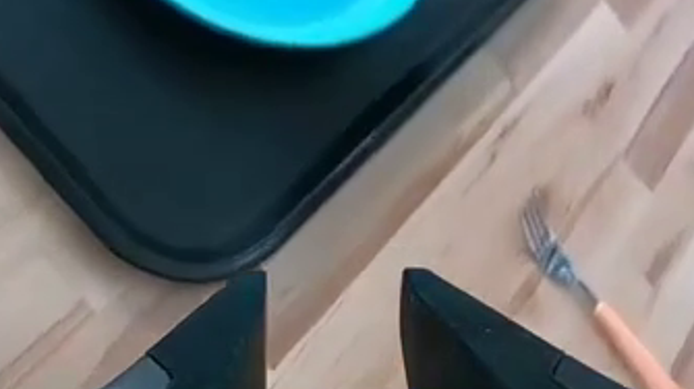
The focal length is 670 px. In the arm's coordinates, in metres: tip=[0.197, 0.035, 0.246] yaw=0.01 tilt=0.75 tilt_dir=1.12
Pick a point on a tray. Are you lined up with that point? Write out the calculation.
Tray: at (195, 131)
Going straight down, the gripper lands at: (107, 371)
Error right in the picture ~ 0.039 m
Error up in the picture ~ 0.135 m
Picture right, in the arm's axes = (cos(yaw), sin(yaw)) = (cos(0.01), sin(0.01)) = (1.000, 0.010)
Picture up, in the arm's axes = (-sin(yaw), cos(yaw)) = (-0.010, 1.000)
Move = error right * picture right + error up * picture up = 0.039 * (1.000, 0.010) + 0.135 * (-0.010, 1.000) = (0.038, 0.135) m
New position = tip + move = (0.197, 0.035) + (0.038, 0.135) = (0.235, 0.170) m
Length of the move = sqrt(0.038**2 + 0.135**2) = 0.140 m
Lined up (within 0.02 m)? 0.140 >= 0.02, so no
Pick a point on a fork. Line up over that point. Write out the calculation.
Fork: at (550, 255)
Going straight down, the gripper lands at: (107, 371)
Error right in the picture ~ 0.300 m
Error up in the picture ~ 0.082 m
Picture right, in the arm's axes = (cos(yaw), sin(yaw)) = (cos(0.01), sin(0.01)) = (1.000, 0.010)
Picture up, in the arm's axes = (-sin(yaw), cos(yaw)) = (-0.010, 1.000)
Move = error right * picture right + error up * picture up = 0.300 * (1.000, 0.010) + 0.082 * (-0.010, 1.000) = (0.299, 0.085) m
New position = tip + move = (0.197, 0.035) + (0.299, 0.085) = (0.496, 0.120) m
Length of the move = sqrt(0.299**2 + 0.085**2) = 0.311 m
Lined up to begin with (within 0.02 m)? 0.311 >= 0.02, so no
